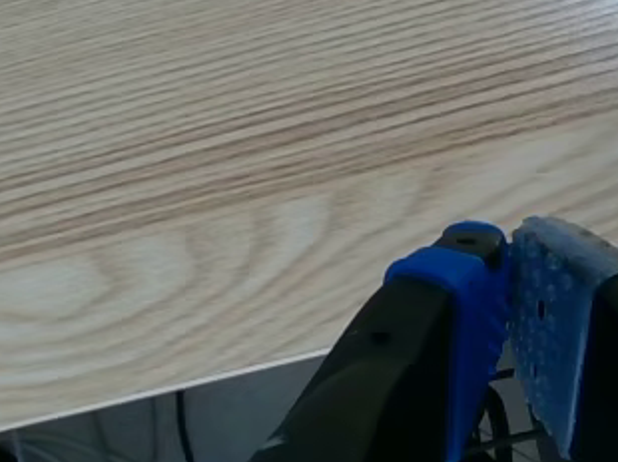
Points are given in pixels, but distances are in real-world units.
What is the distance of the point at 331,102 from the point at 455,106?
1.09 inches

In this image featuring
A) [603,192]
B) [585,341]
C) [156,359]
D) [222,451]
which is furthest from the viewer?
[222,451]

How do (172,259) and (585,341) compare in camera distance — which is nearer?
(585,341)

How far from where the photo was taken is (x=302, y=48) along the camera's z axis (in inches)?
7.12

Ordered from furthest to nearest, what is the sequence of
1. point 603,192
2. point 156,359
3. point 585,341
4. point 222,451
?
point 222,451 > point 156,359 > point 603,192 > point 585,341

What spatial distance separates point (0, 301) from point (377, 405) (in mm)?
135

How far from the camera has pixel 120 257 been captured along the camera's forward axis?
0.609 ft

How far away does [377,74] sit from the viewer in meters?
0.176

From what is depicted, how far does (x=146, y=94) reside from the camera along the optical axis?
0.620ft

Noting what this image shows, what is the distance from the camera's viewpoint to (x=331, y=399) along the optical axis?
8.2 cm

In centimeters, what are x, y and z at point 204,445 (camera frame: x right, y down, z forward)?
(-12.0, 25.4, 96.6)

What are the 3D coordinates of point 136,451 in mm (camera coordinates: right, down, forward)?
(-201, 263, 983)

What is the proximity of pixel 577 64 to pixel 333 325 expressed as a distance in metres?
0.078

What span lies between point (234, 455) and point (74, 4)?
82.4 cm

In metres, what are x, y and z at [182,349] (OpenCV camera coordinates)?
(-0.027, 0.026, 0.179)

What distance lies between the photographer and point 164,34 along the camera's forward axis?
0.190 m

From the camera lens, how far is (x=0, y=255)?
0.193 m

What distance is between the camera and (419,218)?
170 millimetres

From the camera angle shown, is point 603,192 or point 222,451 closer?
point 603,192

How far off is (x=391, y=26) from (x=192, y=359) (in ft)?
0.283

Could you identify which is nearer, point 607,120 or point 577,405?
point 577,405

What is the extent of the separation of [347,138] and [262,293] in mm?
39

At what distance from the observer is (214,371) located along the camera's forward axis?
0.581ft
